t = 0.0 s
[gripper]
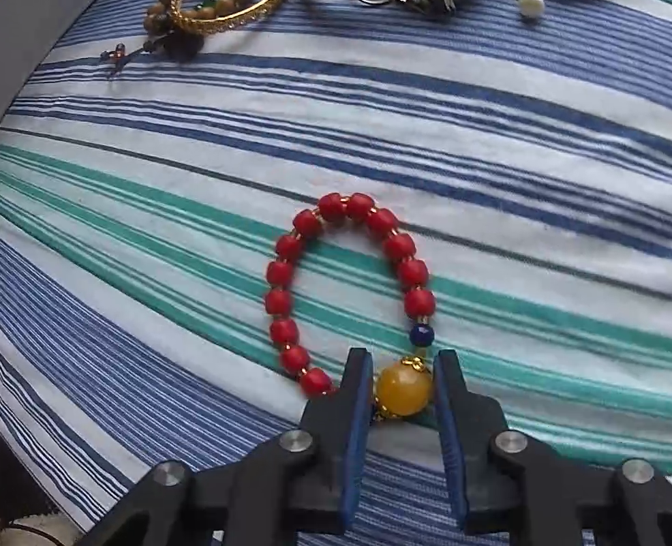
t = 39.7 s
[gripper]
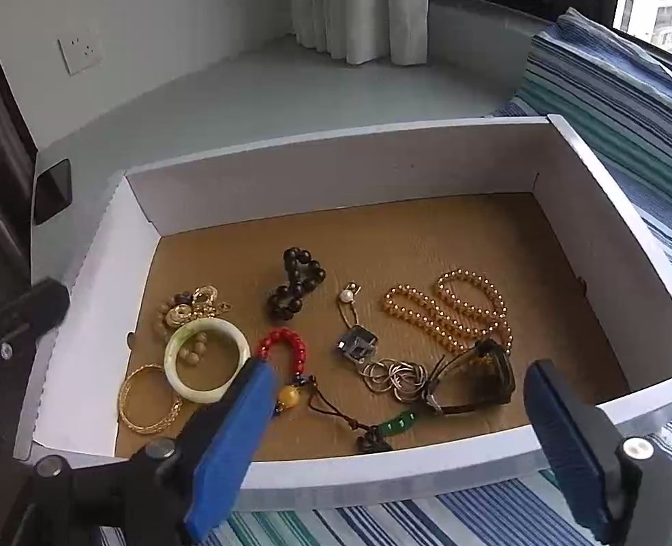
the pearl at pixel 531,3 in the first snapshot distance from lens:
12.3 centimeters
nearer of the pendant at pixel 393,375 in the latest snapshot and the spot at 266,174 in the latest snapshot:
the pendant at pixel 393,375 in the latest snapshot
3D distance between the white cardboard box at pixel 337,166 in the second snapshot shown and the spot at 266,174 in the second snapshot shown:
7.3 centimeters
